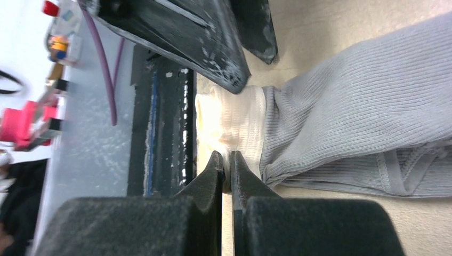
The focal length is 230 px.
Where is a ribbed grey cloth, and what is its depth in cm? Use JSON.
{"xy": [358, 116], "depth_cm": 10.7}
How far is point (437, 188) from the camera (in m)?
0.104
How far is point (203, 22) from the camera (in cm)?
10.4
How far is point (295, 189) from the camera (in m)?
0.151
